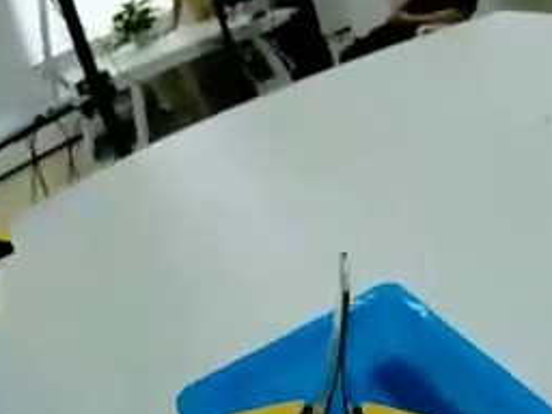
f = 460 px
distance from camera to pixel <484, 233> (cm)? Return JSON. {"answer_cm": 30.6}
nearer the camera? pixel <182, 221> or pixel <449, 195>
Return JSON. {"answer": "pixel <449, 195>"}
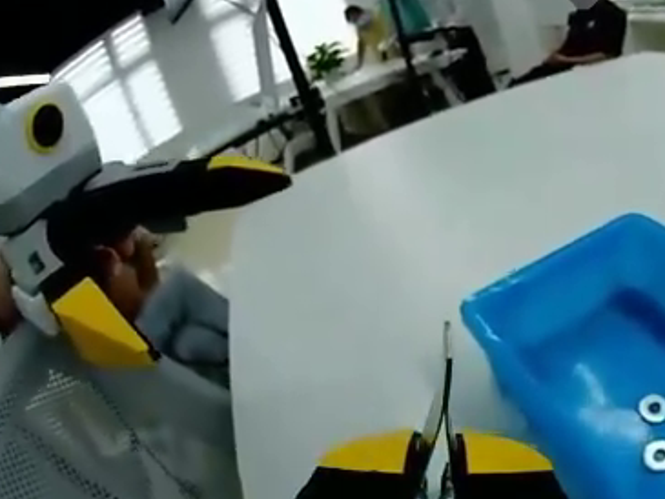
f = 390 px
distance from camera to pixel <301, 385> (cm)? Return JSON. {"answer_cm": 25.1}
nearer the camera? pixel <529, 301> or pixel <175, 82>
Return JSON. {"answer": "pixel <529, 301>"}
